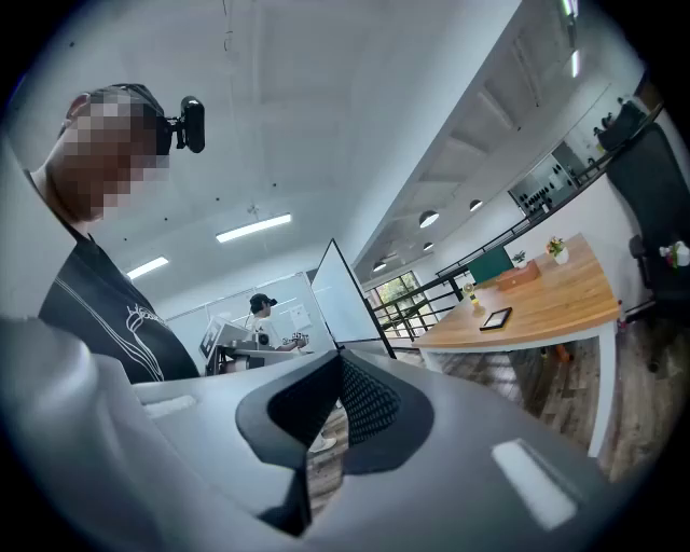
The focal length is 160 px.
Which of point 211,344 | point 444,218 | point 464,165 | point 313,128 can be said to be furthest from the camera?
point 444,218

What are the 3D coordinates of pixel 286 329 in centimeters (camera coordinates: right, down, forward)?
(-111.9, 110.1, 302.8)

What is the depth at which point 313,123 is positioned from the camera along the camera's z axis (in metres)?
1.92

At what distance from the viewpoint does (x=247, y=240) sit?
330.7cm

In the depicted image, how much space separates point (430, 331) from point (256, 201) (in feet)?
11.05

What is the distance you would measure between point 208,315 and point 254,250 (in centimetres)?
182.5

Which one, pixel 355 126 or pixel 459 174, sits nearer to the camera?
pixel 355 126

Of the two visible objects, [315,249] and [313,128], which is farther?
[315,249]

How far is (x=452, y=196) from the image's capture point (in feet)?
16.41

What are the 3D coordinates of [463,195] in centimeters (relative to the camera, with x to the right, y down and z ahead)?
(434.5, -282.5, 479.6)

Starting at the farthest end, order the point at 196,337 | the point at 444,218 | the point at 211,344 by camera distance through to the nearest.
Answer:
the point at 444,218 → the point at 196,337 → the point at 211,344

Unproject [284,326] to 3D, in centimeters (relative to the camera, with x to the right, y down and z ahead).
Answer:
(-116.8, 104.3, 304.7)

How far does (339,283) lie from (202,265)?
381.6 cm

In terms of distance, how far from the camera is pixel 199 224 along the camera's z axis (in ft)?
8.18

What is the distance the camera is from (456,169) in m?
3.88

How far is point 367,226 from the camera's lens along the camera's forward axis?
9.337ft

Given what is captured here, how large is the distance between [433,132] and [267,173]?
252.0 centimetres

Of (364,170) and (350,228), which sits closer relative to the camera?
(364,170)

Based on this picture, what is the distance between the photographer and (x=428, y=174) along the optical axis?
3766 millimetres

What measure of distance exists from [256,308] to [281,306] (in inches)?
69.20

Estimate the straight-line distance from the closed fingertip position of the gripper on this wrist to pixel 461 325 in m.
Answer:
0.97

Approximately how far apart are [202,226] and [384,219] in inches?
134.66

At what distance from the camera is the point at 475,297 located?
102.8 centimetres

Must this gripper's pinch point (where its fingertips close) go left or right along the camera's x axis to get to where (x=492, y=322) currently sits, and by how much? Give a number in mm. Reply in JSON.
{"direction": "right", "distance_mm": 659}

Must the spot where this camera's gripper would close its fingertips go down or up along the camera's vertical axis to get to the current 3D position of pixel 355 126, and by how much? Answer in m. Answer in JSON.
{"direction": "up", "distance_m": 2.375}

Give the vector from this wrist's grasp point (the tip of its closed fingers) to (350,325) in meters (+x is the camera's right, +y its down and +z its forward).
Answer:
(0.084, 0.449, 1.439)

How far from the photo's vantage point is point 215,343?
0.591ft
